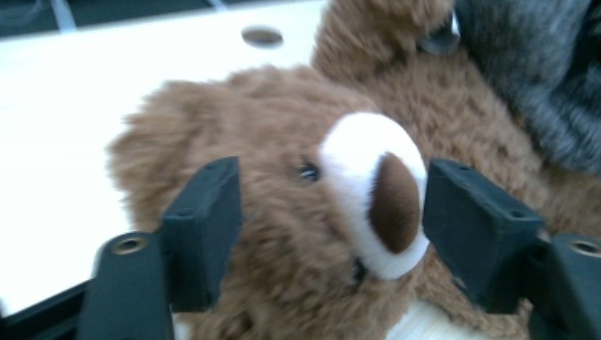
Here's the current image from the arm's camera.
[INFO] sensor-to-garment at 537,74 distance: 171 mm
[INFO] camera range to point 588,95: 169 mm
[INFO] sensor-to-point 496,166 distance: 180 mm
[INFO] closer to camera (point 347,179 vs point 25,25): point 347,179
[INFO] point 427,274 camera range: 195 mm
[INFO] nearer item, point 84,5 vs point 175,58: point 175,58
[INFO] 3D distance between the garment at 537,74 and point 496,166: 52 mm
